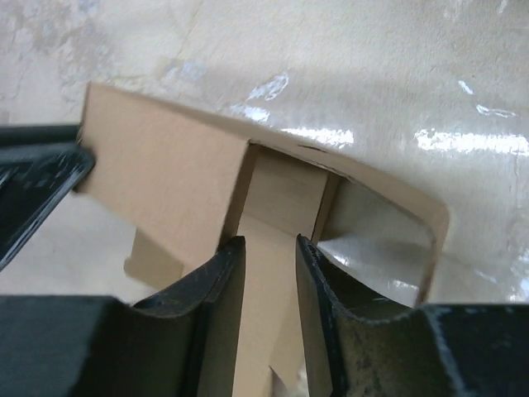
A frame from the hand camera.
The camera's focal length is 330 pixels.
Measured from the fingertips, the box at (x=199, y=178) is 4.4 centimeters away.
